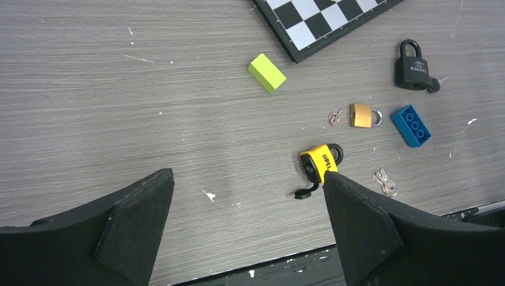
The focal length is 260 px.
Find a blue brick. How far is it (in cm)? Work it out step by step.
Pixel: (411, 126)
Endpoints: (400, 133), (421, 120)
Size in the image = √((421 - 400)² + (133 - 120)²) = 25 px
Physical size ≈ 4.1 cm
Depth = focal length × physical size / size in the image = 260 × 4.1 / 25 = 42.6 cm
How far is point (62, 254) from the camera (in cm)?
6.3
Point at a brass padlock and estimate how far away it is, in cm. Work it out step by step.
Pixel: (362, 110)
Endpoints: (366, 105), (366, 127)
Size in the image = 127 - 105 = 22 px
Physical size ≈ 3.5 cm
Depth = focal length × physical size / size in the image = 260 × 3.5 / 22 = 41.4 cm
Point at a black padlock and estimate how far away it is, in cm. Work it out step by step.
Pixel: (412, 78)
Endpoints: (396, 64), (427, 65)
Size in the image = √((427 - 396)² + (65 - 64)²) = 31 px
Physical size ≈ 5.1 cm
Depth = focal length × physical size / size in the image = 260 × 5.1 / 31 = 42.8 cm
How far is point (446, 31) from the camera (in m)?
0.490
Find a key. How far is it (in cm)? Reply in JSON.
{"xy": [433, 89], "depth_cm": 45.6}
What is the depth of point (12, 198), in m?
0.287
